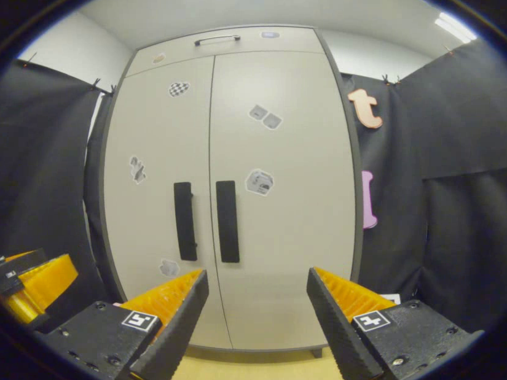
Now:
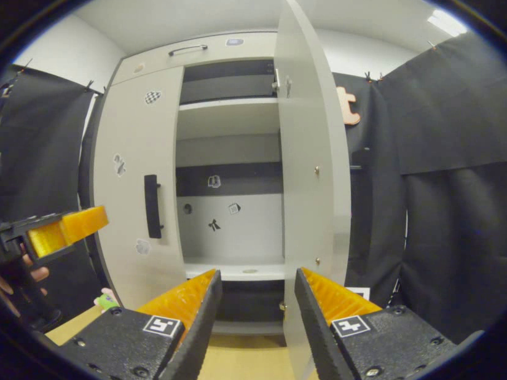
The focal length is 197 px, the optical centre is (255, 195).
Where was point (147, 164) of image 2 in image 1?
[174, 167]
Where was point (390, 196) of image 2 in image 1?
[412, 200]
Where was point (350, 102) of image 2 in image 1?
[372, 106]
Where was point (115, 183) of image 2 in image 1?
[132, 191]
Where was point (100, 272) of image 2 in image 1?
[108, 283]
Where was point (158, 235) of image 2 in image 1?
[193, 256]
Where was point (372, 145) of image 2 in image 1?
[393, 149]
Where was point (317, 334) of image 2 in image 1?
on the gripper
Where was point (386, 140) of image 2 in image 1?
[407, 144]
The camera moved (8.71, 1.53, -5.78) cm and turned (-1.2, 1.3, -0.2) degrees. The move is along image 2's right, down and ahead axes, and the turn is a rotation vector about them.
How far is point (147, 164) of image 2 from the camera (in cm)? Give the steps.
Same point in image 1: (174, 167)
Lens distortion: too large to triangulate
Depth by eye ~ 38.3 cm
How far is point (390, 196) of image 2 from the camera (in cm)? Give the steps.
Same point in image 1: (412, 200)
Lens distortion: too large to triangulate
Depth by eye ~ 88.3 cm
